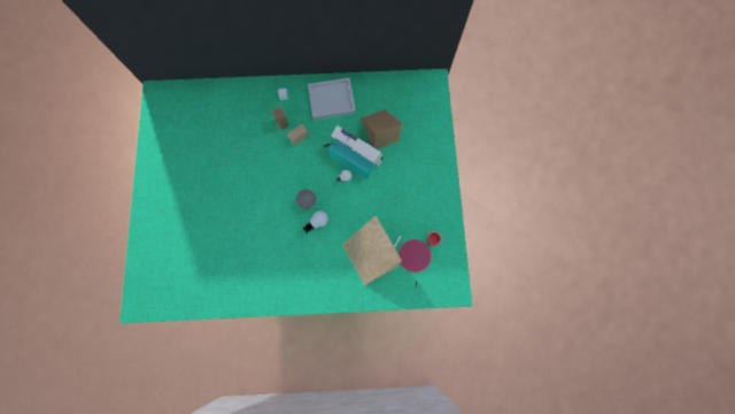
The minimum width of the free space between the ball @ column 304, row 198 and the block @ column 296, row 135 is 147 millimeters.
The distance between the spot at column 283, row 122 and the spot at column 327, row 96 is 165 millimeters.
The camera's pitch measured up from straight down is 15 degrees.
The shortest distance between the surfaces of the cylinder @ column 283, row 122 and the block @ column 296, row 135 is 33 millimeters.
